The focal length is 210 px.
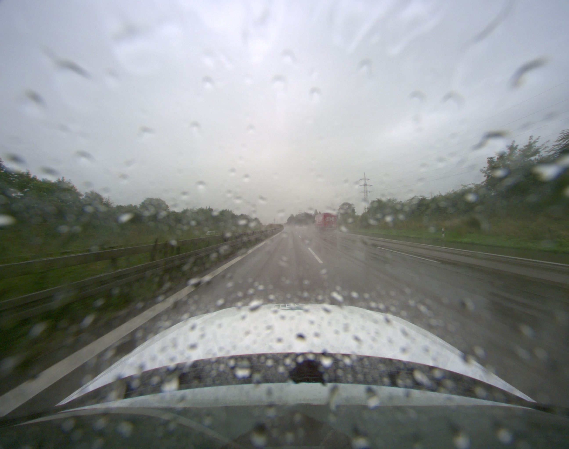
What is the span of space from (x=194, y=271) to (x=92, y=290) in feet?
12.0

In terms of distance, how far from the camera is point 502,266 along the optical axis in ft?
24.3

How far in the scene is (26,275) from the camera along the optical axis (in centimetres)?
292

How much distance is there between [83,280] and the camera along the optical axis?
3.57 m

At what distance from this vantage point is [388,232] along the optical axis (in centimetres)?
3384

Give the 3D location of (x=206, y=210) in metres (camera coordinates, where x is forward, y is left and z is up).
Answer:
(79.34, 30.40, 4.74)

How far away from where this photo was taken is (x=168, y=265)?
5.99 m

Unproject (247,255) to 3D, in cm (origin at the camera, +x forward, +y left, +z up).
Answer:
(1156, 222, -172)

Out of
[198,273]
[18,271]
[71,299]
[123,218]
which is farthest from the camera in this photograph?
[123,218]

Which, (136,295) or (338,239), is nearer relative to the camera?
(136,295)

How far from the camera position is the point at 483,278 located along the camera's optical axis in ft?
18.7

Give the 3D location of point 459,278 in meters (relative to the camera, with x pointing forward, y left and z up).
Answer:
(5.79, -4.66, -1.47)

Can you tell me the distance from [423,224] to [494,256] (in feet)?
64.7

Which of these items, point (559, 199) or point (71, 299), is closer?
point (71, 299)

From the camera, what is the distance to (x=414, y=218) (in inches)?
1234

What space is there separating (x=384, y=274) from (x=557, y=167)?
23.2 m

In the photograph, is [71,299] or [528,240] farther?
[528,240]

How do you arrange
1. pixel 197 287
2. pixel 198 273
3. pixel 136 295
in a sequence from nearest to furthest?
pixel 136 295 → pixel 197 287 → pixel 198 273

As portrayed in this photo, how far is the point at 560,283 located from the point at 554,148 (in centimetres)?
2061

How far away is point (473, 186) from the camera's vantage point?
24.8m

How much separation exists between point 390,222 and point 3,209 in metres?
51.9

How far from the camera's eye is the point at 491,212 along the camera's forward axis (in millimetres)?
21098

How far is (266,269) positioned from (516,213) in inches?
894
